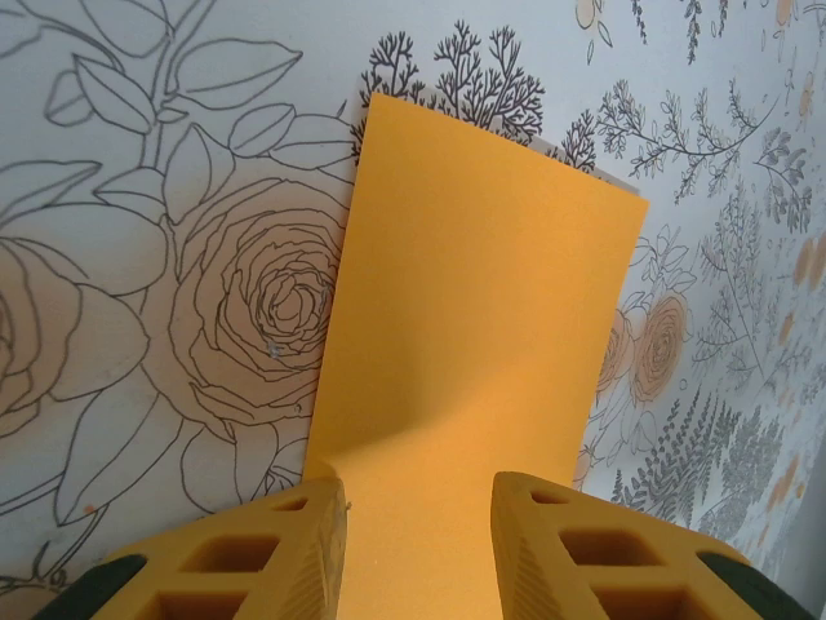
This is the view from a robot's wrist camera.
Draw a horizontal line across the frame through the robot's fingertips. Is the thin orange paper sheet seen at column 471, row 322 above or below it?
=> above
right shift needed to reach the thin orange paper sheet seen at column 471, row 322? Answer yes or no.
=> yes
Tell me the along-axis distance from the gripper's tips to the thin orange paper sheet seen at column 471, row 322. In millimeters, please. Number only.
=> 24
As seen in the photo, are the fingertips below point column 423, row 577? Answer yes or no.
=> no
